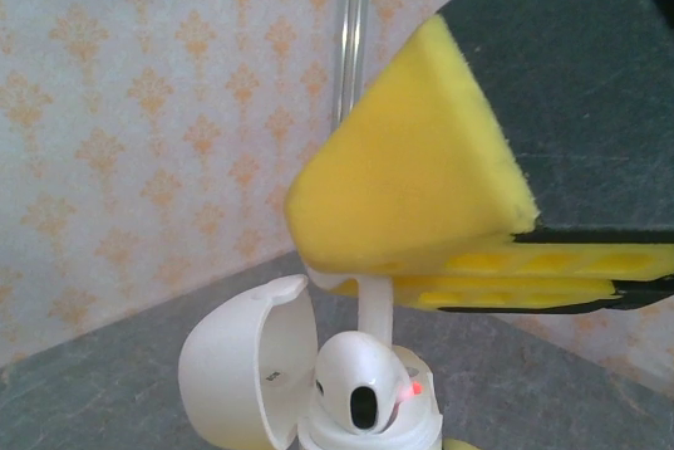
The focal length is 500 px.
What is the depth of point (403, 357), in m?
0.08
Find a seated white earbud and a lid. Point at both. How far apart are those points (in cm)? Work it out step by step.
Seated white earbud: at (362, 377), depth ≈ 6.4 cm
Lid: at (247, 358), depth ≈ 6.2 cm
Offset in the image plane ≈ 1.5 cm
Depth offset = 6.4 - 6.2 = 0.2 cm
Total distance = √(offset in the image plane² + depth offset²) = √(1.5² + 0.2²) = 1.5 cm
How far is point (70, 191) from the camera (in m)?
0.57
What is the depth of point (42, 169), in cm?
54.2
